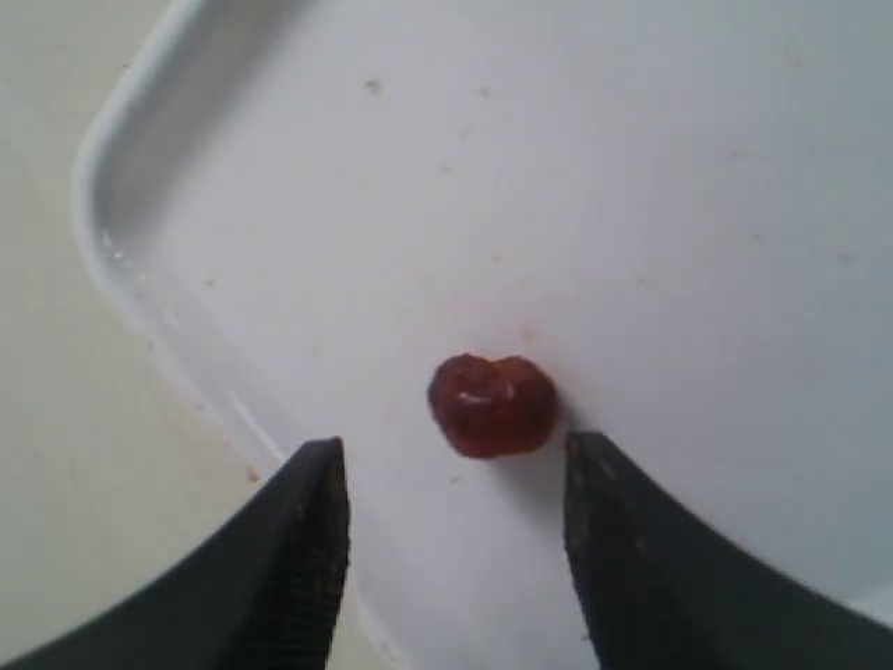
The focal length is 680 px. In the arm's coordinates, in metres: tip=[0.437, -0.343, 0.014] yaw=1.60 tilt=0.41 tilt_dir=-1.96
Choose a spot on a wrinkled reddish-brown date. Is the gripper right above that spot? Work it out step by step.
Wrinkled reddish-brown date: pixel (494, 408)
Going straight down, the gripper lands at: (473, 462)
Offset right in the picture: about 0.003 m
Offset up in the picture: about 0.012 m
Picture right, in the arm's axes = (cos(yaw), sin(yaw)) = (cos(1.60), sin(1.60)) = (-0.029, 1.000)
Picture up, in the arm's axes = (-sin(yaw), cos(yaw)) = (-1.000, -0.029)
Move = offset right * picture right + offset up * picture up = 0.003 * (-0.029, 1.000) + 0.012 * (-1.000, -0.029) = (-0.012, 0.003) m
Goal = tip + move = (0.437, -0.343) + (-0.012, 0.003) = (0.425, -0.340) m
Distance to move = sqrt((-0.012)^2 + 0.003^2) = 0.012 m
Lined up (within 0.02 m)? 0.012 < 0.02, so yes
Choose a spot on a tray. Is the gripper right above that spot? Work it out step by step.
Tray: pixel (336, 196)
Going straight down, the gripper lands at: (473, 462)
Offset right in the picture: about -0.039 m
Offset up in the picture: about 0.049 m
Picture right, in the arm's axes = (cos(yaw), sin(yaw)) = (cos(1.60), sin(1.60)) = (-0.029, 1.000)
Picture up, in the arm's axes = (-sin(yaw), cos(yaw)) = (-1.000, -0.029)
Move = offset right * picture right + offset up * picture up = -0.039 * (-0.029, 1.000) + 0.049 * (-1.000, -0.029) = (-0.048, -0.040) m
Goal = tip + move = (0.437, -0.343) + (-0.048, -0.040) = (0.389, -0.383) m
Distance to move = sqrt((-0.048)^2 + (-0.040)^2) = 0.062 m
Lined up (within 0.02 m)? 0.062 >= 0.02, so no
